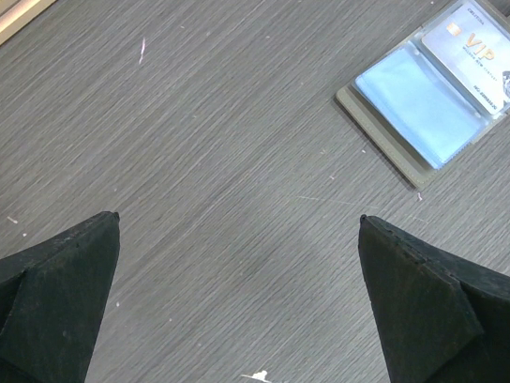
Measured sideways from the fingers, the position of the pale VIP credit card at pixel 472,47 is 19 cm to the right.
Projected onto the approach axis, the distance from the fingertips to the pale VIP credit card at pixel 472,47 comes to 21 cm.
